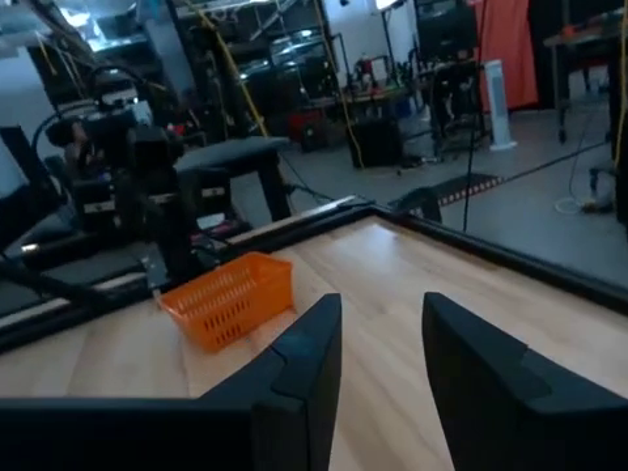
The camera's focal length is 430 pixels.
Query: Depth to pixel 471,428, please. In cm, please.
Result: Around 7.3 centimetres.
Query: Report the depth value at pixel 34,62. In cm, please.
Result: Around 431.8 centimetres.
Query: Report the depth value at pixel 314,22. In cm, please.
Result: Around 484.0 centimetres.
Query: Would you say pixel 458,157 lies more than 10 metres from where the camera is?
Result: No.
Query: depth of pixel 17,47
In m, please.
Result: Around 4.268 metres.
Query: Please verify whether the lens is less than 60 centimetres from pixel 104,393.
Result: Yes.
